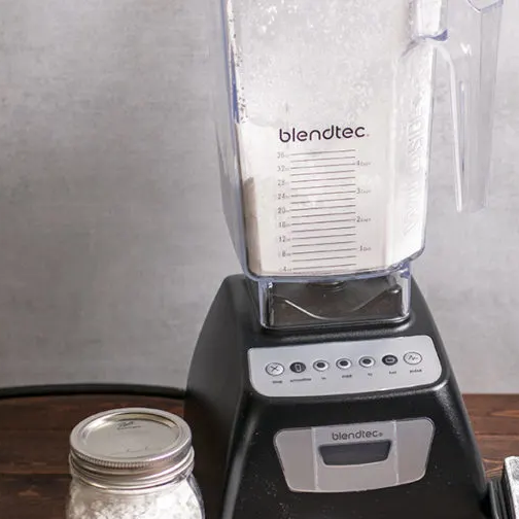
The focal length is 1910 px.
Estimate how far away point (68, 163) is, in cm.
132.6
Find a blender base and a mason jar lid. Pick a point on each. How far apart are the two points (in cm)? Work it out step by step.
Blender base: pixel (331, 446), depth ≈ 113.6 cm
Mason jar lid: pixel (131, 448), depth ≈ 106.1 cm
Gap in the image plane ≈ 10.4 cm
Depth gap = 113.6 - 106.1 = 7.5 cm
Distance = √(gap in the image plane² + depth gap²) = √(10.4² + 7.5²) = 12.8 cm
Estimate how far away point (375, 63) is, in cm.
109.4
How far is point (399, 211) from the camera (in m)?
1.151
